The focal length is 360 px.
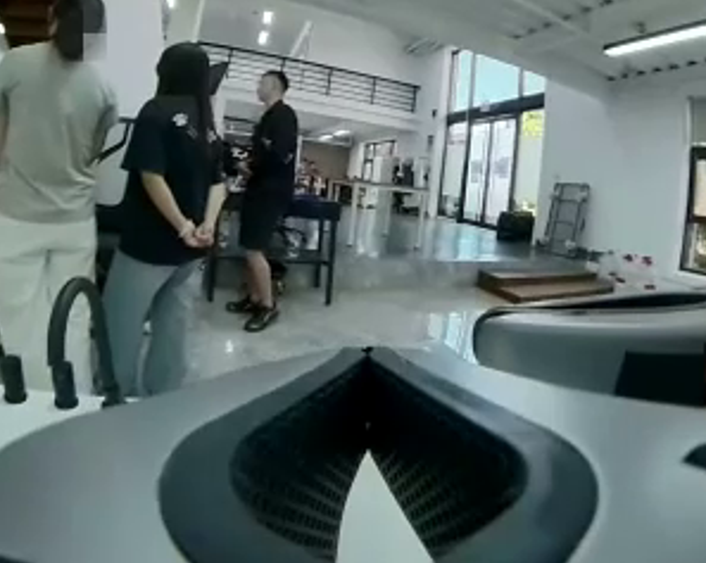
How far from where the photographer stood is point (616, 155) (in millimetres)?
3718

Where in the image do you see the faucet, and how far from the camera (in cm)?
(58, 343), 39.5 cm

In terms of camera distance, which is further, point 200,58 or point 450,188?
point 450,188

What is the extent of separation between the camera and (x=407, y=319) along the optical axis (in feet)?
9.20

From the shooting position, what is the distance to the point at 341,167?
5.31 m

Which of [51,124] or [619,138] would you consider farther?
[619,138]

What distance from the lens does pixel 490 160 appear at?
15.702 ft

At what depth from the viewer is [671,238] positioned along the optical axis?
329.0 cm

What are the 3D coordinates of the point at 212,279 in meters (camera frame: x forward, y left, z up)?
(2.617, 1.034, -0.011)

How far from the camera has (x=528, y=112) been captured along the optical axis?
4369mm

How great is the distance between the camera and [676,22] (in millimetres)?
1911

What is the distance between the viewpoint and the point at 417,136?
16.157 feet

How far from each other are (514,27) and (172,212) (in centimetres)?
359.5

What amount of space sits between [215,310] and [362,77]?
3.93 m

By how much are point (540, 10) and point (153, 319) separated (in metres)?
3.30

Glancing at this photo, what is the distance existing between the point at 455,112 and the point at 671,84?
2.90 meters

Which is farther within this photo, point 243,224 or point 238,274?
point 238,274

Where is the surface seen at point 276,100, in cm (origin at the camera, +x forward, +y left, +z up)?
(212.5, 51.5, 116.7)
